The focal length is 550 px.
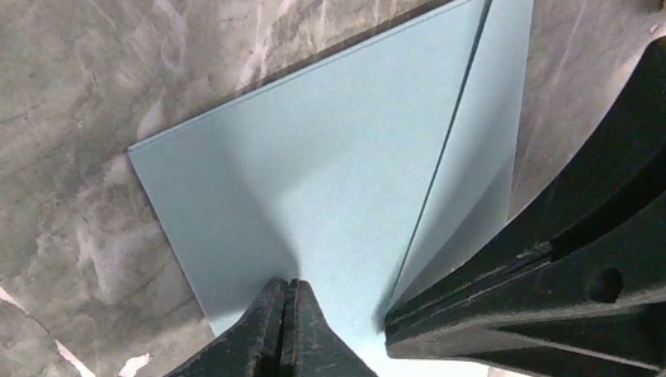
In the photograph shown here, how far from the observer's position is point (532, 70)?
170 millimetres

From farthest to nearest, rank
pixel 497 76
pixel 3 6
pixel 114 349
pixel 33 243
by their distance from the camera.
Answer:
pixel 497 76
pixel 114 349
pixel 33 243
pixel 3 6

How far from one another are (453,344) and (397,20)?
10.1 centimetres

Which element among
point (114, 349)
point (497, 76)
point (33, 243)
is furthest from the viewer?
point (497, 76)

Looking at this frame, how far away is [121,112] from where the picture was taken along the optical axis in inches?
3.98

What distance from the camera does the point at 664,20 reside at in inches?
7.92

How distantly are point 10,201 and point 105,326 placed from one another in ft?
0.13

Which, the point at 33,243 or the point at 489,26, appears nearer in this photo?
the point at 33,243

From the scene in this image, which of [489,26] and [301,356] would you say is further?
[489,26]

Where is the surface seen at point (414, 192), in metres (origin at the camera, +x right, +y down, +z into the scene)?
(0.024, 0.001, 0.164)

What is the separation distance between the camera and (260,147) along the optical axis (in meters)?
0.12

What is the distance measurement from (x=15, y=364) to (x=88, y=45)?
0.07 m

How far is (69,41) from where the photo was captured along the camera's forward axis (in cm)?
9.0

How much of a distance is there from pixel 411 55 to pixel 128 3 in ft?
0.23

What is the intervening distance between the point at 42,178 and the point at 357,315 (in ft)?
0.36

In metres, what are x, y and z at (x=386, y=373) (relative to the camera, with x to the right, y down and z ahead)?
(0.021, 0.073, 0.212)

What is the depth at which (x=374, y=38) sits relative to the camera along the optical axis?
127 millimetres

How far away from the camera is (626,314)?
0.16m

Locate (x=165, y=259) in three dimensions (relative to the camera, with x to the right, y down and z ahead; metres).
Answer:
(-0.039, 0.016, 0.124)

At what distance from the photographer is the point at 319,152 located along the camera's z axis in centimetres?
13.4

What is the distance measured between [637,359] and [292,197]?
107 millimetres

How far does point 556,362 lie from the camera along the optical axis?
0.567 feet

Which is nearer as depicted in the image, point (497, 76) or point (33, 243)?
point (33, 243)
